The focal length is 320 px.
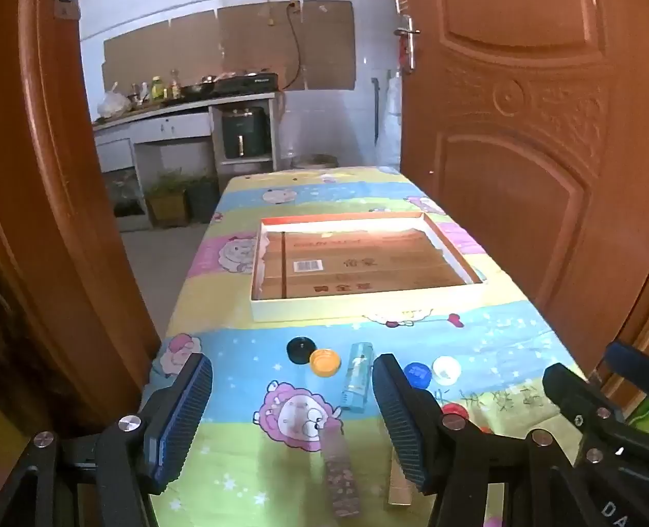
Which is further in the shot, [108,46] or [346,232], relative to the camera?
[108,46]

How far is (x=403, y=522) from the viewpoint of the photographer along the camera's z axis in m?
0.177

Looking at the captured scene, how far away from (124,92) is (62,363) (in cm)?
237.8

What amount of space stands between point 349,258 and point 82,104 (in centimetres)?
40.8

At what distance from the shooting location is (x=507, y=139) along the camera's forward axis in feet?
2.026

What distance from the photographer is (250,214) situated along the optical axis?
650mm

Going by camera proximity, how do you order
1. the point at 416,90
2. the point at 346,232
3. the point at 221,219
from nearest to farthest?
the point at 346,232
the point at 221,219
the point at 416,90

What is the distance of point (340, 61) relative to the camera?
5.921ft

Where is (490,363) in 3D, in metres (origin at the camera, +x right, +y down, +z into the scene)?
(0.189, 0.109, 0.310)

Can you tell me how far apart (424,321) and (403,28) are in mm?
902

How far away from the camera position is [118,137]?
1.449 m

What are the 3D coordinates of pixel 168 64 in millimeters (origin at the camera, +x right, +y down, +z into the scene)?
(-1037, -1398, 1682)

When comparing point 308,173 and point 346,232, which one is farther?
point 308,173

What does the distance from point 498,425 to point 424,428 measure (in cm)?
24.9

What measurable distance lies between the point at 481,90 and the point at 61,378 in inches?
36.24

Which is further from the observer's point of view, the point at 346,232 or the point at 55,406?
the point at 346,232

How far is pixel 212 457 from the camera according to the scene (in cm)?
22.2

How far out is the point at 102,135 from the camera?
4.652 ft

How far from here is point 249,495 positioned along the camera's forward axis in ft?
0.644

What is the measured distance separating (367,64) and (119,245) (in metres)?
2.106

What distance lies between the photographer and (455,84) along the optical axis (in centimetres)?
70.1

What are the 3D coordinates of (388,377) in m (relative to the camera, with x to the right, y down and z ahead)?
(0.021, 0.037, 0.097)

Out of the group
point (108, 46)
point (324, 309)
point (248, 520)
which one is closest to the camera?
point (248, 520)
